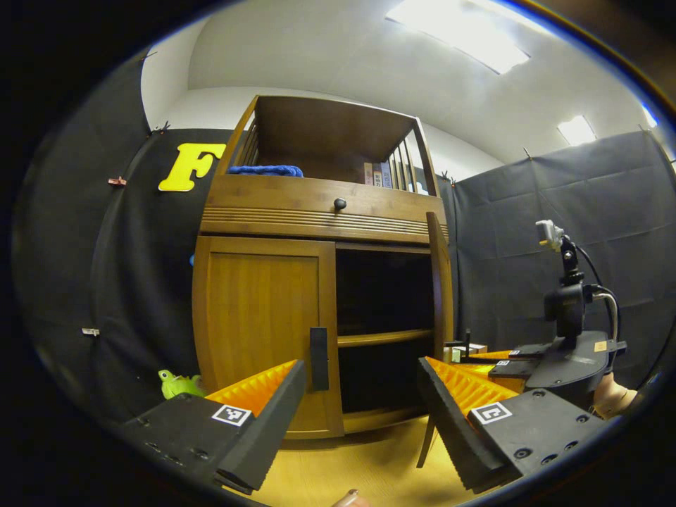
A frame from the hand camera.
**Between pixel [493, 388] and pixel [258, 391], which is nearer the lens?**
pixel [493, 388]

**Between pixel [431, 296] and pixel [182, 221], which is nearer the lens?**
pixel [431, 296]

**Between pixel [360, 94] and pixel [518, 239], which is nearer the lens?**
pixel [518, 239]

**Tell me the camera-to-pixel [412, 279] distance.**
26.3 in

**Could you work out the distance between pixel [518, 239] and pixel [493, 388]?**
50.6 in

